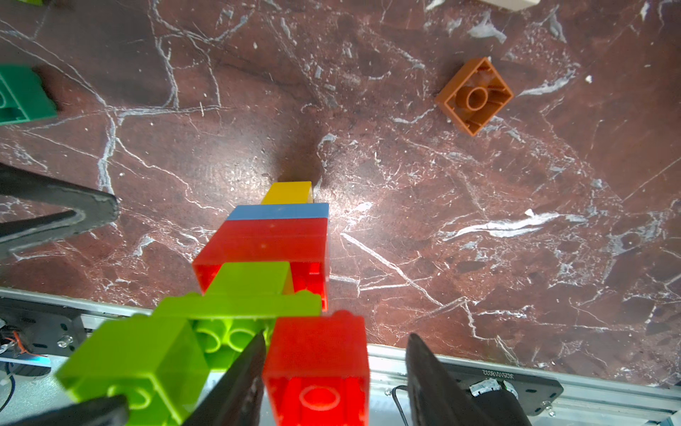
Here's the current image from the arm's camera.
If the red brick at column 316, row 365 stays put, which way does the orange brick at column 475, row 95 go to reach it, right or left?
Answer: Left
In the camera image, is the orange brick at column 475, row 95 up or down from the red brick at column 316, row 365?
Answer: Up
Depth relative to the camera, the red brick at column 316, row 365 vs the orange brick at column 475, row 95: closer or farther?
Answer: Closer
